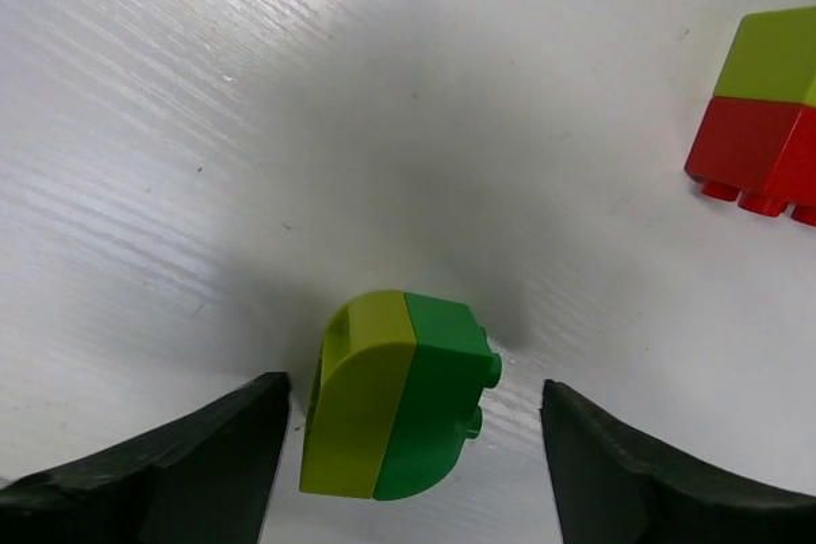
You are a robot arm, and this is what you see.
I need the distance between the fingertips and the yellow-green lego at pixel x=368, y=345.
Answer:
3.9 cm
